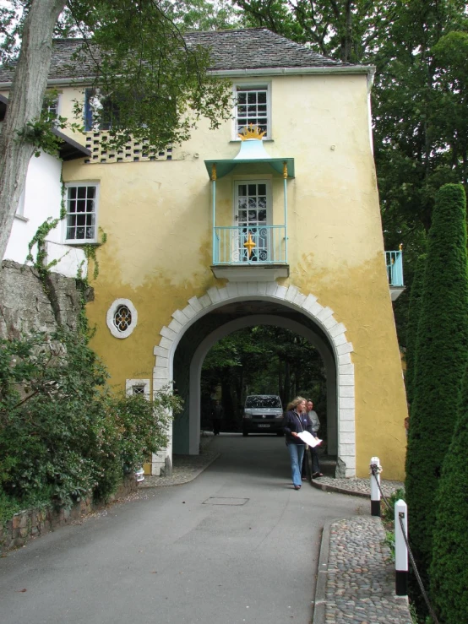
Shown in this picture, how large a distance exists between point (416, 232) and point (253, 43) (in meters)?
11.3

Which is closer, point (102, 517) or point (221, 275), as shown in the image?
point (102, 517)

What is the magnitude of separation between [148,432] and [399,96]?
15630 mm

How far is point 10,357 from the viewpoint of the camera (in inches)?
328

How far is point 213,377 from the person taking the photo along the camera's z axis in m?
31.1

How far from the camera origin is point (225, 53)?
54.1ft

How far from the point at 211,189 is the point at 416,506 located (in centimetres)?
963

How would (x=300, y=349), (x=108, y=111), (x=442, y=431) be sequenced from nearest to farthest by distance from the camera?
(x=442, y=431) < (x=108, y=111) < (x=300, y=349)

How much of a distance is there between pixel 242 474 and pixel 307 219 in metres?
6.05

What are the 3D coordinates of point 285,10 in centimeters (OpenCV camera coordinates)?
(204, -1202, 2545)

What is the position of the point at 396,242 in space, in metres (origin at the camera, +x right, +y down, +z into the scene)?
(6.27, -2.67, 24.62)

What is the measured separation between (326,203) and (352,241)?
1072 mm

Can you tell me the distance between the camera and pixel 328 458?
59.6 feet

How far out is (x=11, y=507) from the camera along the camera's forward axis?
786cm

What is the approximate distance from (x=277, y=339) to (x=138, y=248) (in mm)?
17591

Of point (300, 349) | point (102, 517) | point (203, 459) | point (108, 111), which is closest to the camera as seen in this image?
point (102, 517)

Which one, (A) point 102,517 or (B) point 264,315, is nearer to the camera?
(A) point 102,517

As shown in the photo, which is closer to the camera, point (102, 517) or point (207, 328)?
point (102, 517)

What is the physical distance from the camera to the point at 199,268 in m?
14.8

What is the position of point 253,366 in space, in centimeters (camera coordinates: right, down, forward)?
(102, 291, 3438)

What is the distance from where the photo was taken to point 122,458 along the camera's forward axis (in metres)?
11.3

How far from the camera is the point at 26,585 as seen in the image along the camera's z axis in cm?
633

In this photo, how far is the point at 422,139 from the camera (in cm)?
2309
